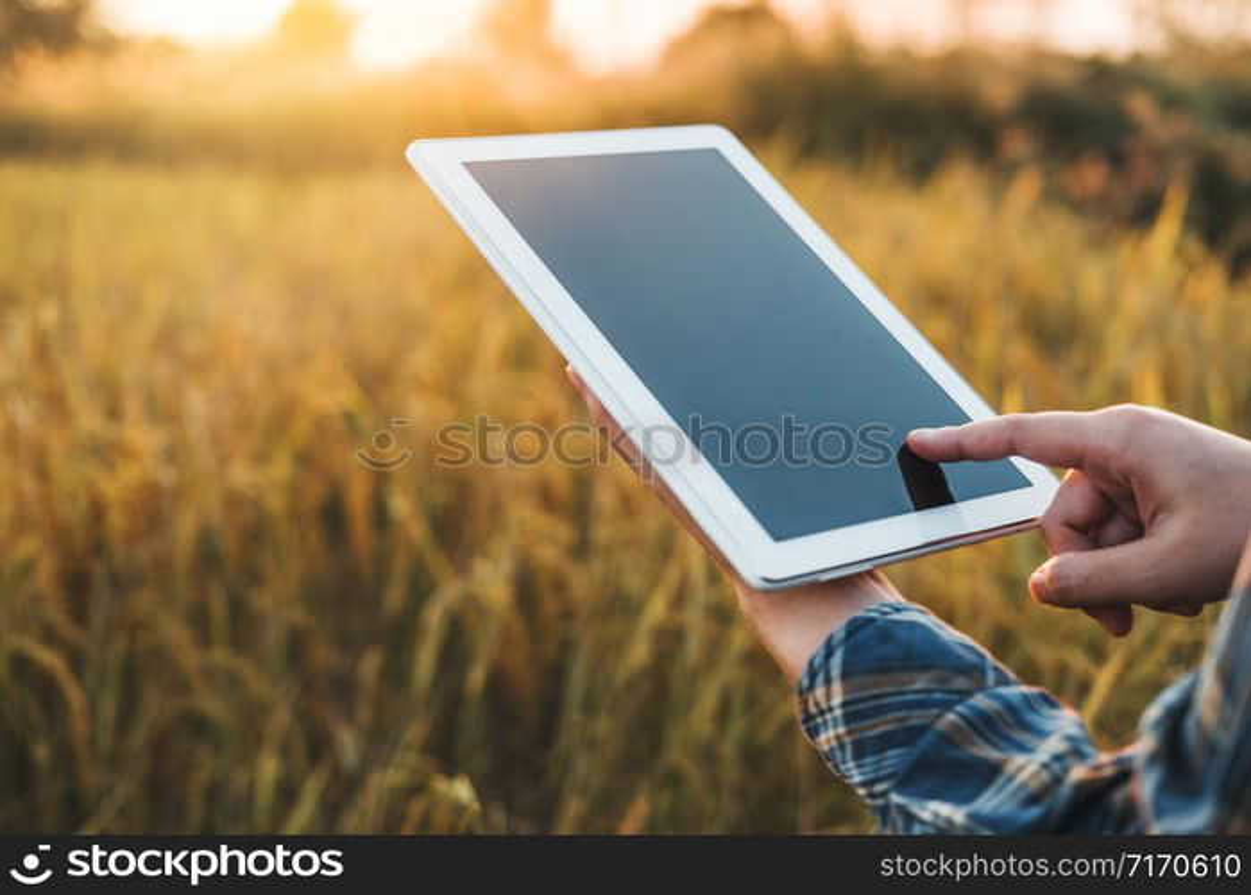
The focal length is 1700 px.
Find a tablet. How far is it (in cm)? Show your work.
Location: (731, 346)
Endpoints: (419, 142), (978, 539)
Size in pixels = √((978 - 419)² + (539 - 142)²) = 686 px
Actual size ≈ 25.0 cm
Depth = focal length × actual size / size in pixels = 1700 × 25.0 / 686 = 62.0 cm
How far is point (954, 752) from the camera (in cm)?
49.0
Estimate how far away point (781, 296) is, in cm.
65.6
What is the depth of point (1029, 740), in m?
0.491
